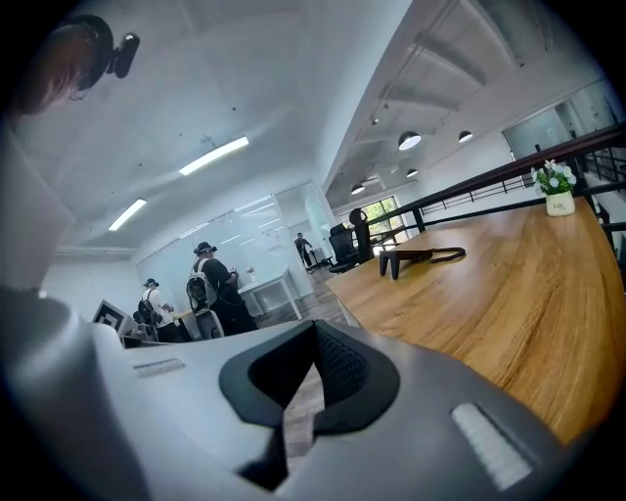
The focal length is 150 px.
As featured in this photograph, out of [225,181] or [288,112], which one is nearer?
[288,112]

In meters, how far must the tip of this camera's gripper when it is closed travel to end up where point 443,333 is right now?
0.284

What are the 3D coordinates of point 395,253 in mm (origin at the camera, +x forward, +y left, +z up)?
(500, -290, -20)

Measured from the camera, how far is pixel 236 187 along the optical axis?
3020 mm

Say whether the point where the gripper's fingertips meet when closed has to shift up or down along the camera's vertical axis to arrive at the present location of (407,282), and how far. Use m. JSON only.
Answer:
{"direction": "down", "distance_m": 0.061}

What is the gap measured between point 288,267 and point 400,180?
5731 millimetres

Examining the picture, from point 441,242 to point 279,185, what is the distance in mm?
3251

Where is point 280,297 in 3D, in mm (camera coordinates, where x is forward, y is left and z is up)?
(3209, 803, -1123)

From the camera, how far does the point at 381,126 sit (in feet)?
11.077

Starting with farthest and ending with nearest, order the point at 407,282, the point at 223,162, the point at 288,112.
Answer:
the point at 223,162 > the point at 288,112 > the point at 407,282

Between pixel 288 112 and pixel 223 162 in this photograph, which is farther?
pixel 223 162

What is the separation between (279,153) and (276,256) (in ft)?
7.926

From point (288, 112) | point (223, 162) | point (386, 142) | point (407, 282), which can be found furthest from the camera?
point (386, 142)

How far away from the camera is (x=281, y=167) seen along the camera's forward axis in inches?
124.11

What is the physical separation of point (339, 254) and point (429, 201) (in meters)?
2.031

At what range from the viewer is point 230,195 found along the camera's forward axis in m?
3.004

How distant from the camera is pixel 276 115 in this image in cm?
216.7

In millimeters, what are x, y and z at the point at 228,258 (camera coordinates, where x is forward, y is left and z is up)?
(2987, 1924, -230)

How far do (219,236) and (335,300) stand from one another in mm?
2796

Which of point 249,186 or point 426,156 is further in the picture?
point 426,156

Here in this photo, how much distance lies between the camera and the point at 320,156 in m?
2.727

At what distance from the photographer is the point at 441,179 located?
182.19 inches

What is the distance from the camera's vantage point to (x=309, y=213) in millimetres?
3716

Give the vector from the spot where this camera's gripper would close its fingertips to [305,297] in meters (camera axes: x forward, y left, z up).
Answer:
(3.012, 0.212, -1.024)

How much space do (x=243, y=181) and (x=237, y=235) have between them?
4.101ft

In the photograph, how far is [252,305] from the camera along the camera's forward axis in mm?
3057

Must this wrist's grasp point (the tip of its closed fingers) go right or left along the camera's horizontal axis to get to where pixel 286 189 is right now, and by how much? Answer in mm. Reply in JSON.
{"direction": "left", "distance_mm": 660}
